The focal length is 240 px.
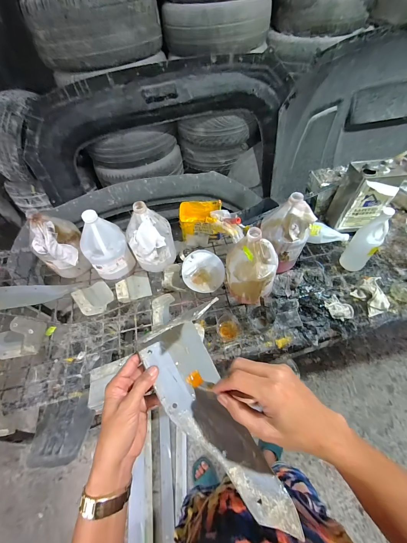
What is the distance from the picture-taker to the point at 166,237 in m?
0.810

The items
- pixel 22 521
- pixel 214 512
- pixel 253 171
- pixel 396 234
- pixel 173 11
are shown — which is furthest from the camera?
pixel 253 171

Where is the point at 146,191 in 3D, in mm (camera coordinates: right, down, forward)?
(-366, -514, 1520)

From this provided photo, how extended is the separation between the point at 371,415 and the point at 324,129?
1.750 metres

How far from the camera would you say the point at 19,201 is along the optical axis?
1.812 m

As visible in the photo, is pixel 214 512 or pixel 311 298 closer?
pixel 214 512

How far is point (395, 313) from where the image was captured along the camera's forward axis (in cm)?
79.6

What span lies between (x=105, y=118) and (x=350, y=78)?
142.1cm

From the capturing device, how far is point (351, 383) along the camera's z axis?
139.0 centimetres

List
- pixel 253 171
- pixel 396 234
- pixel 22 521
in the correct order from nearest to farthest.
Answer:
pixel 396 234 < pixel 22 521 < pixel 253 171

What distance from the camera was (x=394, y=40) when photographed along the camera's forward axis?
4.010 ft

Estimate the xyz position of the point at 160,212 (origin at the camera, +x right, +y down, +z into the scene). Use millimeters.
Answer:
(-323, -440, 1754)

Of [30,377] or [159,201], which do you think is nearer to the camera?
[30,377]

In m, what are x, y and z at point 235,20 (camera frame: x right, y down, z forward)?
(0.160, -1.265, 1.193)

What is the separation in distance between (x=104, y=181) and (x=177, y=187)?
25.27 inches

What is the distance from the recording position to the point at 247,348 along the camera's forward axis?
755 millimetres

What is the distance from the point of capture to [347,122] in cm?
153.5

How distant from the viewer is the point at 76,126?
53.15 inches

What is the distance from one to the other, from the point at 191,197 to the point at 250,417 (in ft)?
5.152

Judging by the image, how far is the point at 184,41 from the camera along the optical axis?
4.366 ft

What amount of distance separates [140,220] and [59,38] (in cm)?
117.6

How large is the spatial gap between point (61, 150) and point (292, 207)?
1392 mm

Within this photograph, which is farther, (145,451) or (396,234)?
(145,451)
